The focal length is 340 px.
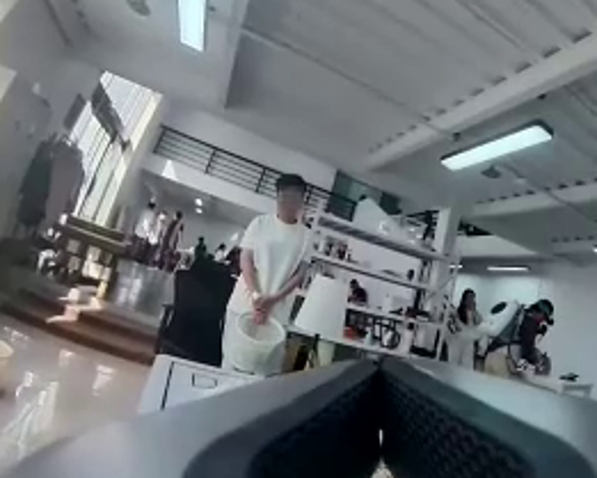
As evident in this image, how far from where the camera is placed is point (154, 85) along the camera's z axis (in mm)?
3663

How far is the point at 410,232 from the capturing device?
3.97m

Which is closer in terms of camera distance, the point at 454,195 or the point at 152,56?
the point at 152,56

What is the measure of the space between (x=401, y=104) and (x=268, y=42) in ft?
4.34

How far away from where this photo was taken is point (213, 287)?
2.91m

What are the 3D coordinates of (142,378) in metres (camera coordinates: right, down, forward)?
(-1.279, 1.136, 2.755)

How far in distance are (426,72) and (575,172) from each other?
2130 mm

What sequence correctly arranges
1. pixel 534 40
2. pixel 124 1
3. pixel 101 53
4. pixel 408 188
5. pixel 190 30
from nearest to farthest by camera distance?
1. pixel 534 40
2. pixel 190 30
3. pixel 124 1
4. pixel 101 53
5. pixel 408 188

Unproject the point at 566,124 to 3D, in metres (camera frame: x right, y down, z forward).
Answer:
(2.250, -0.943, 2.265)

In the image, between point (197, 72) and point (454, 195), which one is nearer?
point (197, 72)

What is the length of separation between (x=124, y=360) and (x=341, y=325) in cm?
265.3

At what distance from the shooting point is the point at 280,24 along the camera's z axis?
2.40 m

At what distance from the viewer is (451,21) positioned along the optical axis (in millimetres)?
1784

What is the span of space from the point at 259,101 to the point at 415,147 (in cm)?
185.4

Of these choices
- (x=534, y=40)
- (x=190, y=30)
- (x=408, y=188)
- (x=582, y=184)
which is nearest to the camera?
(x=534, y=40)

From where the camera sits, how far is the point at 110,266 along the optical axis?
400.8 cm

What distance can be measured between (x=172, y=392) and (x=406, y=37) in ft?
7.94

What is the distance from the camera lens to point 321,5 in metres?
2.07

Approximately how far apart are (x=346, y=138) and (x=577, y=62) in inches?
111.15

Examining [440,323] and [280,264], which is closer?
[280,264]

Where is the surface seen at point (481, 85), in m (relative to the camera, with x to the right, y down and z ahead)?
(1.402, -1.194, 2.266)

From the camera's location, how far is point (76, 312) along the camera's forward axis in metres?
3.24

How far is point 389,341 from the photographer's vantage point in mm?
3916
